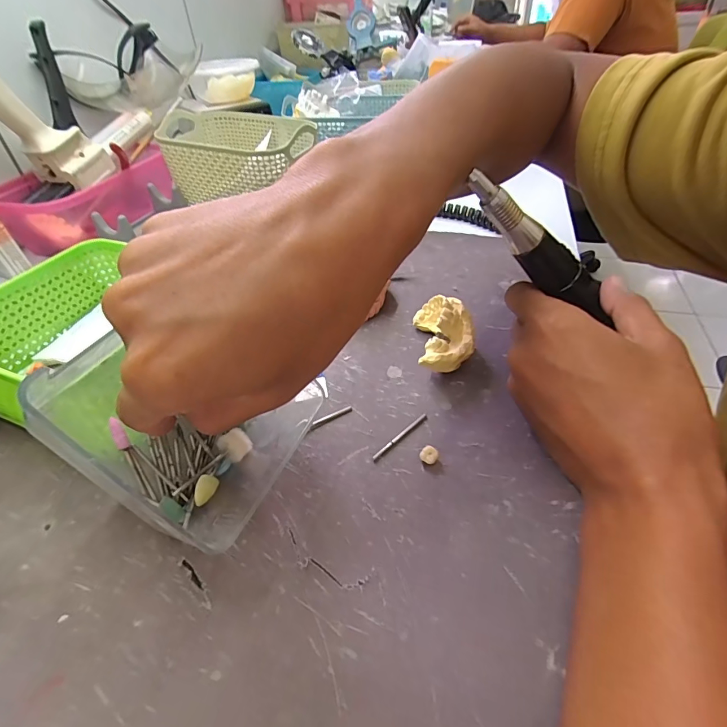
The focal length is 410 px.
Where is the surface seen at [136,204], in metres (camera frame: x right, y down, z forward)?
(-0.267, -0.188, 0.485)

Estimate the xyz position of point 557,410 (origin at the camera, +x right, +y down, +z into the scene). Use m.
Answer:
(0.093, 0.022, 0.198)

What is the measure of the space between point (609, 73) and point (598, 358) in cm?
18.5

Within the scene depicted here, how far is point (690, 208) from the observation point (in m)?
0.24

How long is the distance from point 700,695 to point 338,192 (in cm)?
18.3

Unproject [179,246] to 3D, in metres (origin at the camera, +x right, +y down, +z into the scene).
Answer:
(-0.063, -0.040, 0.141)

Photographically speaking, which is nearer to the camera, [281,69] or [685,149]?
[685,149]

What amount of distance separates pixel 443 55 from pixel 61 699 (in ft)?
3.45

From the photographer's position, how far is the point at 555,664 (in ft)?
0.52

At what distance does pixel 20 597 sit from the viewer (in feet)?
0.61

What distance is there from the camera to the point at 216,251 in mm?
138

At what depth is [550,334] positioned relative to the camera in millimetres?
202

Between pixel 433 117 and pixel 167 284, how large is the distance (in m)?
0.14

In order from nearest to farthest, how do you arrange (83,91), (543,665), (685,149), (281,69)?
(543,665) → (685,149) → (83,91) → (281,69)

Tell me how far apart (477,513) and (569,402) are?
7.0cm

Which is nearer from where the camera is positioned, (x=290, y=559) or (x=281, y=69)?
(x=290, y=559)

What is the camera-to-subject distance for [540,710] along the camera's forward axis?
14.9cm

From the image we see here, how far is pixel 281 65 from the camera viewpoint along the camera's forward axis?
829mm

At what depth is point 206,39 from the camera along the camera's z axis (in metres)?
0.95

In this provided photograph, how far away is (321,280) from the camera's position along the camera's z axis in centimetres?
13.9

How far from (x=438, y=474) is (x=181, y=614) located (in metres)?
0.14

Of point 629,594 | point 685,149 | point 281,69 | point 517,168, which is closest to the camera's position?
point 629,594
